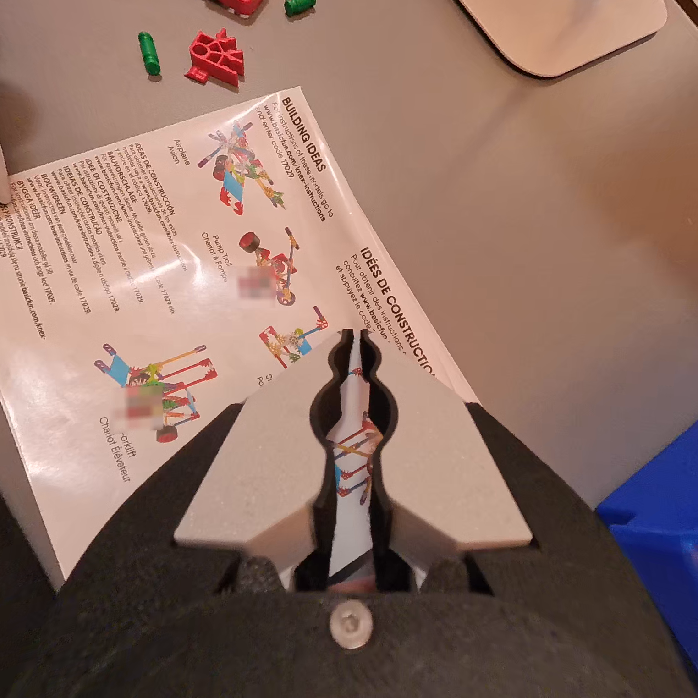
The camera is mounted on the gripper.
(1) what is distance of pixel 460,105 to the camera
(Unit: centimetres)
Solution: approximately 21 cm
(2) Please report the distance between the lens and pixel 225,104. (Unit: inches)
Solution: approximately 7 in
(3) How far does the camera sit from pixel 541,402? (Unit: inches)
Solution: approximately 7 in
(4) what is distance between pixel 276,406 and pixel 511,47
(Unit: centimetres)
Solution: approximately 27 cm
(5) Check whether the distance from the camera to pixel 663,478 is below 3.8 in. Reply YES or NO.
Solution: NO
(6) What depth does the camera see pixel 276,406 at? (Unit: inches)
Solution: approximately 4 in
